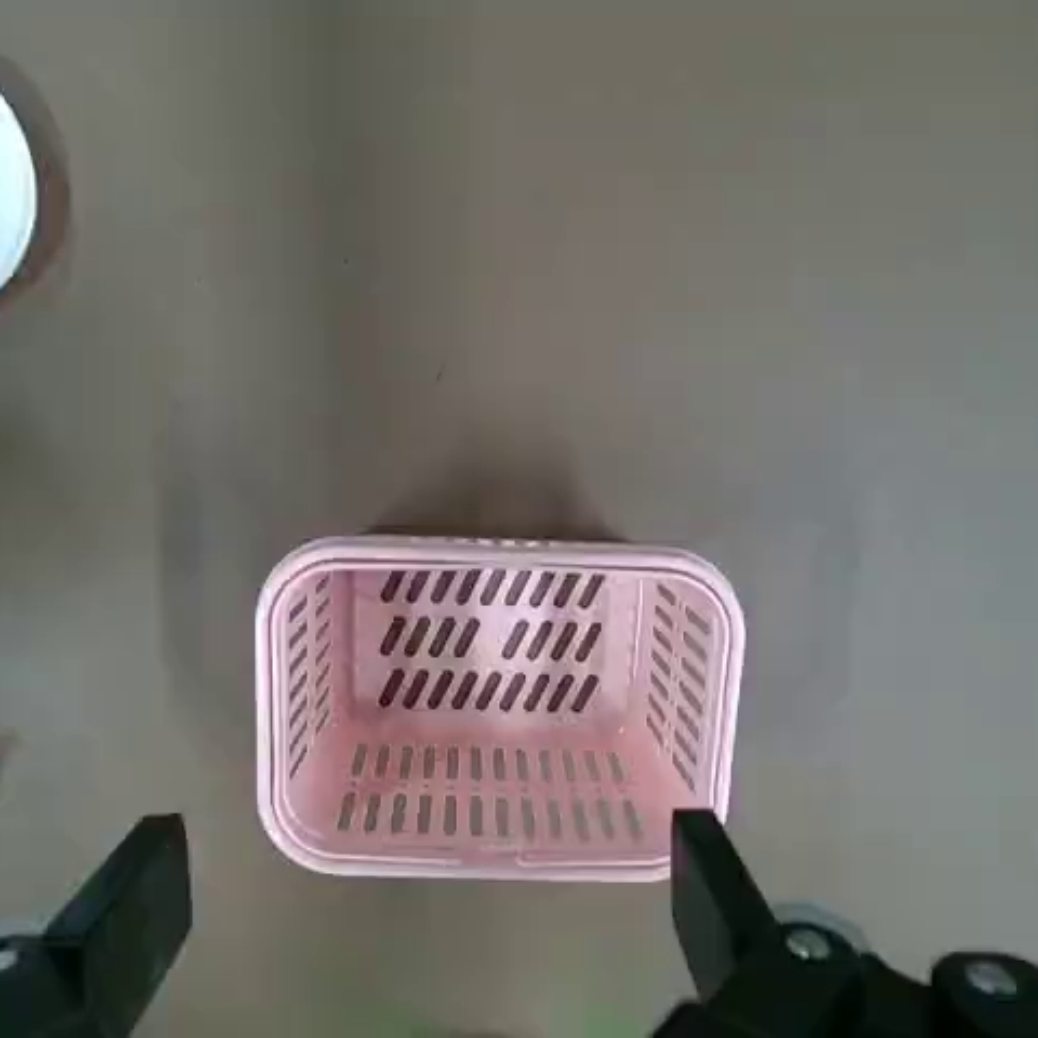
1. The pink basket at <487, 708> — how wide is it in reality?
275 mm
